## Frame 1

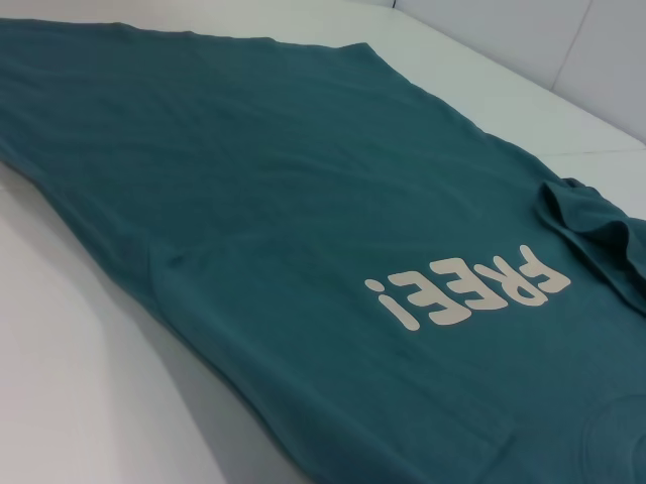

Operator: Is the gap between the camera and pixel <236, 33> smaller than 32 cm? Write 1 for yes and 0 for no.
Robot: 0
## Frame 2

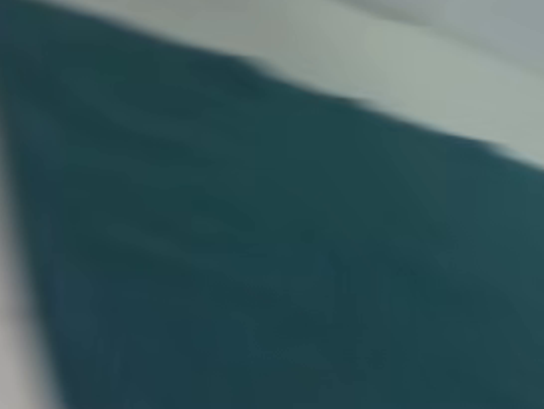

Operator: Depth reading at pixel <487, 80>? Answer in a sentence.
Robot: Pixel <487, 80> is at a depth of 99.4 cm.
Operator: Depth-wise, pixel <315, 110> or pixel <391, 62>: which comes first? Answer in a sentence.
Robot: Of pixel <315, 110> and pixel <391, 62>, the one in front from the camera's view is pixel <315, 110>.
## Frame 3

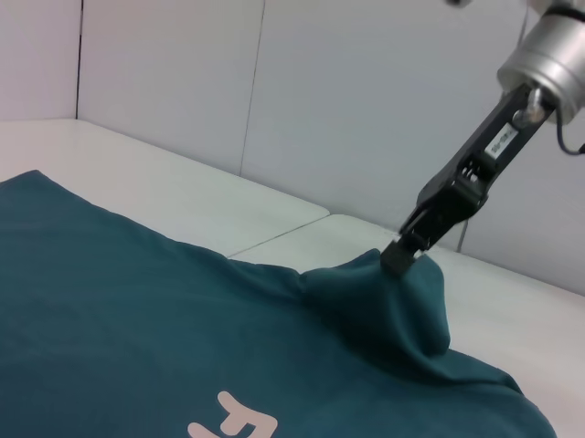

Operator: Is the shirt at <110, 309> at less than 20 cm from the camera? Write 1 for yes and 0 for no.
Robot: 0
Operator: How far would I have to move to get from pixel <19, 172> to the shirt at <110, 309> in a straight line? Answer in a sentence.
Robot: The actual distance between pixel <19, 172> and the shirt at <110, 309> is close to 38.3 cm.
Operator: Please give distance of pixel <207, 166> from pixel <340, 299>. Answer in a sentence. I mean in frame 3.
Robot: Pixel <340, 299> lies at a distance from pixel <207, 166> of about 54.0 cm.
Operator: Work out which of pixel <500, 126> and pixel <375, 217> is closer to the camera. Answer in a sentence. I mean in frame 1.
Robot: For pixel <500, 126> versus pixel <375, 217>, closer to the camera is pixel <375, 217>.
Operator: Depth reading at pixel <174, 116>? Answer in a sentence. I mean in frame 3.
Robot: The estimated depth of pixel <174, 116> from the camera is 101.3 cm.
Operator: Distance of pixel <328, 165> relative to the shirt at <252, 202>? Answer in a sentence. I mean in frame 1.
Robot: Measured in 3D, the distance from the shirt at <252, 202> to pixel <328, 165> is 11.1 cm.
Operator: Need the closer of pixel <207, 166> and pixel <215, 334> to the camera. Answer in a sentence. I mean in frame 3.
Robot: Of the two, pixel <207, 166> and pixel <215, 334>, the one nearest the camera is pixel <215, 334>.
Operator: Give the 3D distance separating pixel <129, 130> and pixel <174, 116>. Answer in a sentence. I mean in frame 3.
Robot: Measured in 3D, the distance from pixel <129, 130> to pixel <174, 116> is 11.4 cm.
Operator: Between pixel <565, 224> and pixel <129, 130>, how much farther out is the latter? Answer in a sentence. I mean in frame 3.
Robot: Pixel <129, 130> is farther from the camera than pixel <565, 224> by 34.8 cm.
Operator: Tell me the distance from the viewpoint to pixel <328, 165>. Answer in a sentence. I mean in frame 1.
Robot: The distance from the camera to pixel <328, 165> is 52.8 cm.
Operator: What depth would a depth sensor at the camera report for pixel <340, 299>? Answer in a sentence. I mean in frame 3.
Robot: Seen from the camera, pixel <340, 299> lies at a depth of 50.7 cm.
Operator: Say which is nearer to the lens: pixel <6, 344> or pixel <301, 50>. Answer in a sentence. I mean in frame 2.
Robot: Of pixel <6, 344> and pixel <301, 50>, the shallower in depth is pixel <6, 344>.
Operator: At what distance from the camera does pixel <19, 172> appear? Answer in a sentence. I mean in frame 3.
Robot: Measured from the camera, pixel <19, 172> is 76.1 cm away.
